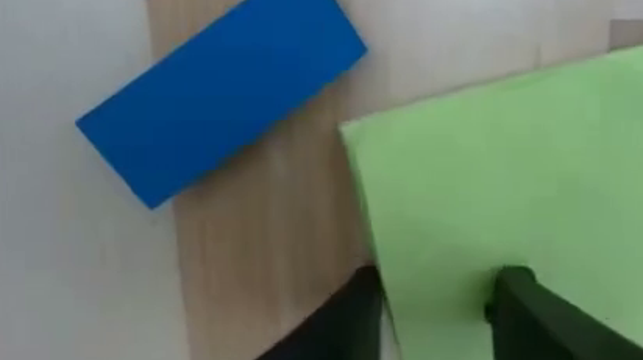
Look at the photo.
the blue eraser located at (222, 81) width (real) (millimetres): 18
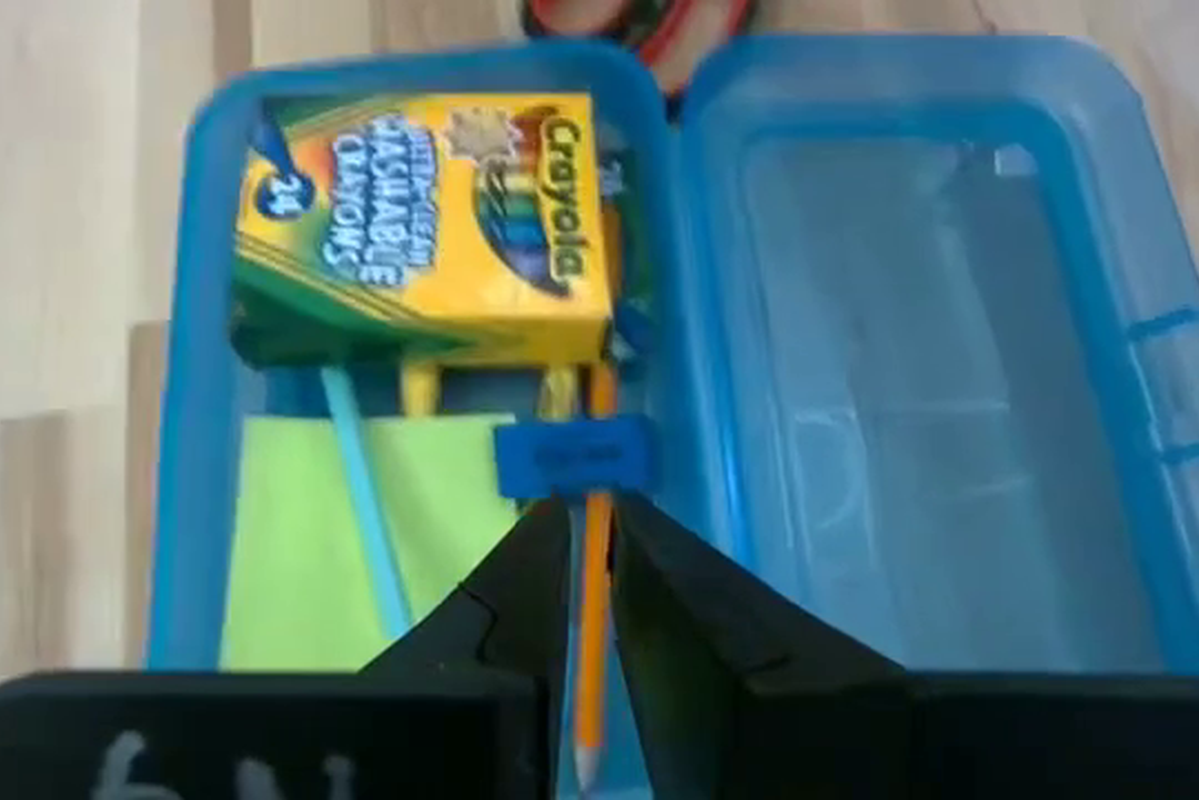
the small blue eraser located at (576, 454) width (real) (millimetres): 20
